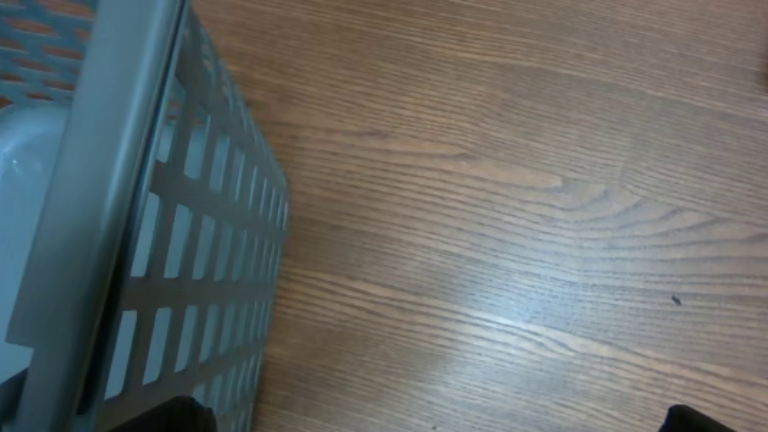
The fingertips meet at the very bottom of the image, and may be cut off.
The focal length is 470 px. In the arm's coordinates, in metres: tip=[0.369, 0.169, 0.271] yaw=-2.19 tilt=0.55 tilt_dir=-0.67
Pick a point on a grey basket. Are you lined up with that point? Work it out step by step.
Grey basket: pixel (128, 185)
Going straight down, the gripper lands at: (420, 337)
Error right in the image: about -0.070 m
Error up in the image: about 0.051 m
Image right, in the arm's axes = (cos(yaw), sin(yaw)) = (cos(-2.19), sin(-2.19)) = (-0.580, -0.814)
Image up, in the arm's axes = (-sin(yaw), cos(yaw)) = (0.814, -0.580)
Move = error right * image right + error up * image up = -0.070 * (-0.580, -0.814) + 0.051 * (0.814, -0.580) = (0.082, 0.027) m
Target = tip + move = (0.369, 0.169) + (0.082, 0.027) = (0.451, 0.196) m
Distance to move = sqrt(0.082^2 + 0.027^2) = 0.086 m
Lined up (within 0.02 m)? 0.086 >= 0.02, so no
